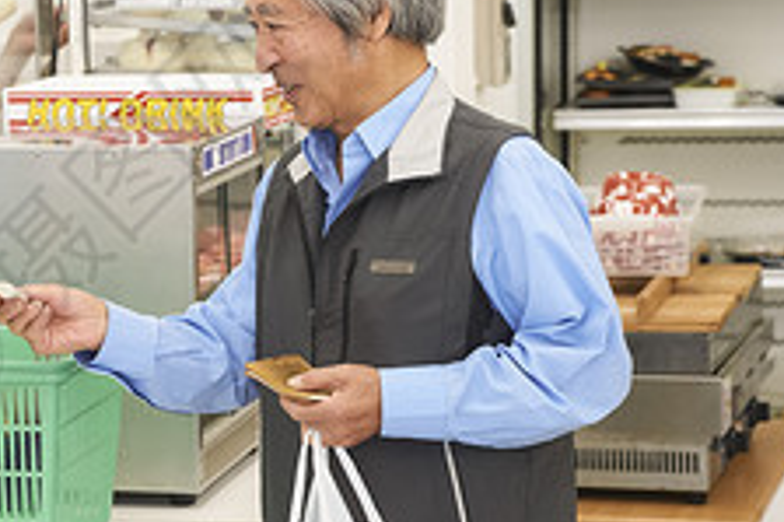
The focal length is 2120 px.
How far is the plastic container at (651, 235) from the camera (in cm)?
396.3
